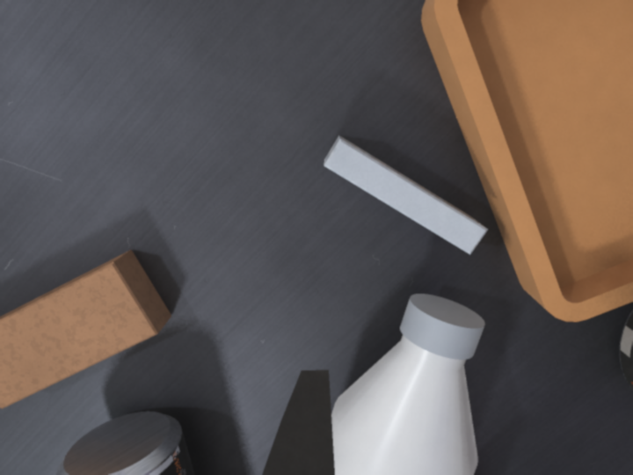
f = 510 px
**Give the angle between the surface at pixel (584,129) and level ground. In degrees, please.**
0°

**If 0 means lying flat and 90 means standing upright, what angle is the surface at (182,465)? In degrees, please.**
85°

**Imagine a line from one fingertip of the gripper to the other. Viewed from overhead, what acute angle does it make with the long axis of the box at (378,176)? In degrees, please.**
32°

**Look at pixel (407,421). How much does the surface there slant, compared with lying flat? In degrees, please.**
32°

